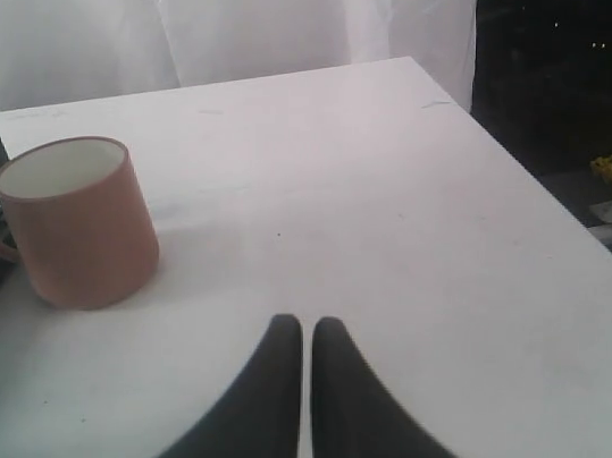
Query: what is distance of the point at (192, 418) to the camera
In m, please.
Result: Roughly 0.326 metres from the viewpoint.
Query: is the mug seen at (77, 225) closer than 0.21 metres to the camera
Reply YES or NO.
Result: NO
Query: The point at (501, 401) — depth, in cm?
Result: Maybe 31.4 centimetres.
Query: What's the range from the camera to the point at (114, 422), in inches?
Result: Somewhere near 13.0 inches.
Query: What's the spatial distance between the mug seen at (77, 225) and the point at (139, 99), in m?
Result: Somewhere around 0.427 metres.
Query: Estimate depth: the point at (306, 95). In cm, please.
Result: Somewhere near 69.8 centimetres.
